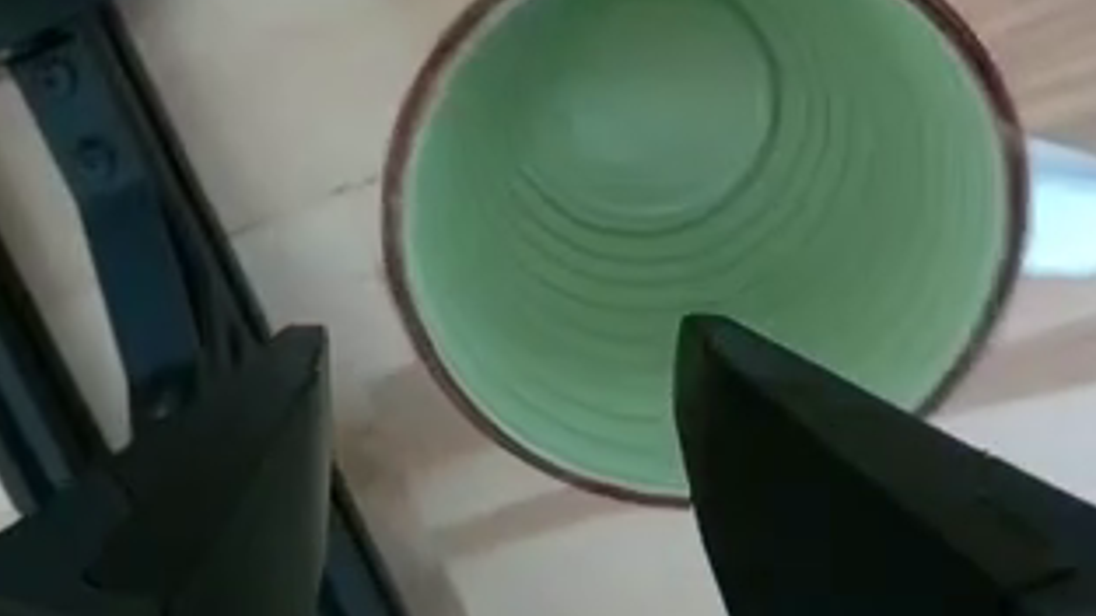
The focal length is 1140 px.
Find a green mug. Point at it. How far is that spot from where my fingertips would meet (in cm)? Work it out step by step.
Where the fingertips would meet: pixel (498, 370), depth ≈ 11.0 cm
Green mug: pixel (705, 204), depth ≈ 25.6 cm
Ahead = object depth - fingertip depth = 25.6 - 11.0 = 14.6 cm
Right of the fingertips ≈ 6.0 cm
Down from the fingertips ≈ -1.2 cm
Distance = sqrt(ahead^2 + right^2 + down^2) = sqrt(14.6^2 + 6.0^2 + (-1.2)^2) = 15.8 cm
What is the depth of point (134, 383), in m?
0.258
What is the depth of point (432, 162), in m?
0.176
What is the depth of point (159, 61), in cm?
27.9
